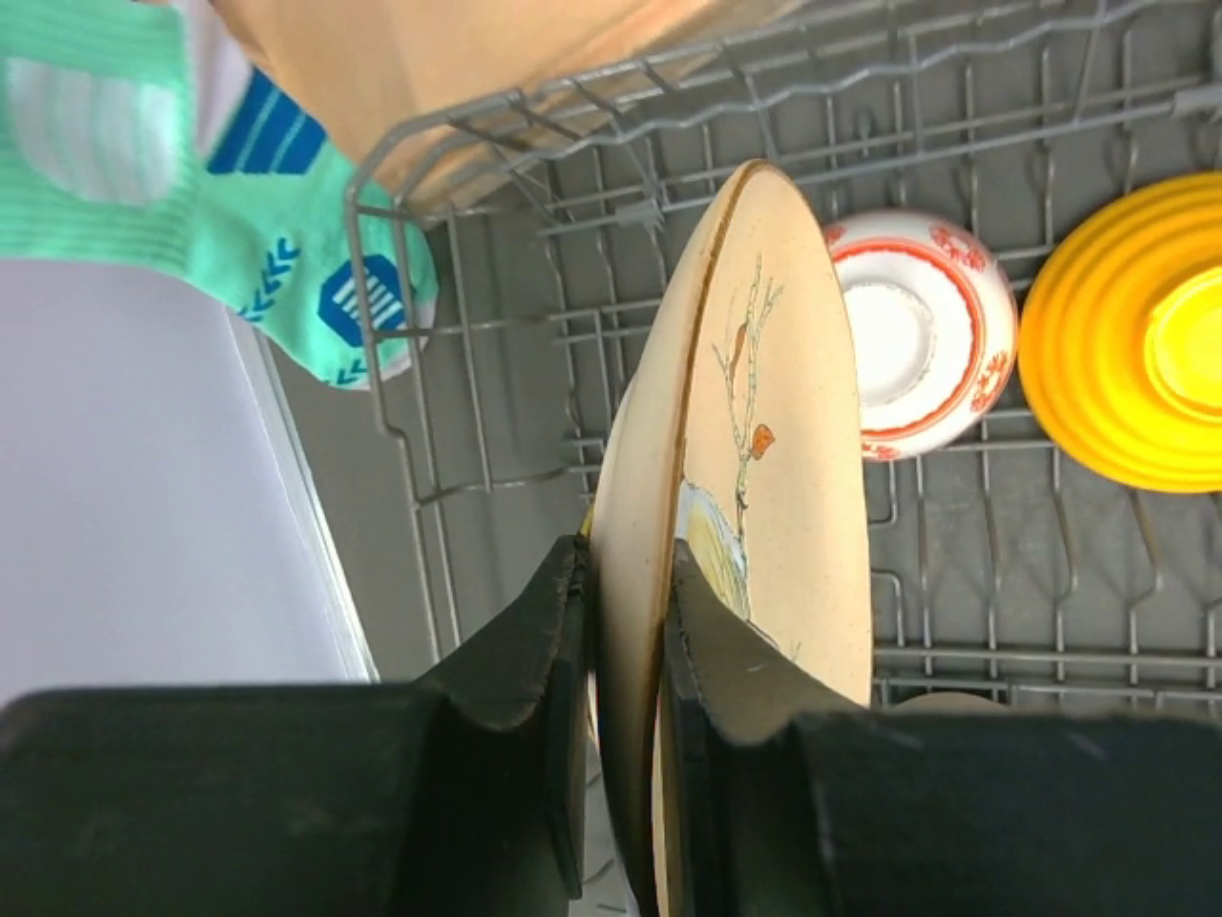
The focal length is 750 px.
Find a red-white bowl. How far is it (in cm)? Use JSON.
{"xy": [927, 291], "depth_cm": 29.0}
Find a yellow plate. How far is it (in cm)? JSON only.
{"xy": [1121, 314], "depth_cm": 27.5}
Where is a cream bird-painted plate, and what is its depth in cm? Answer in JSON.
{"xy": [736, 434], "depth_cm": 19.5}
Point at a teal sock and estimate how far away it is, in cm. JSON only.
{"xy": [107, 180], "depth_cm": 25.6}
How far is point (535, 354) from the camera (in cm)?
41.9
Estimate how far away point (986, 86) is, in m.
0.317
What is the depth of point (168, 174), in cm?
27.6
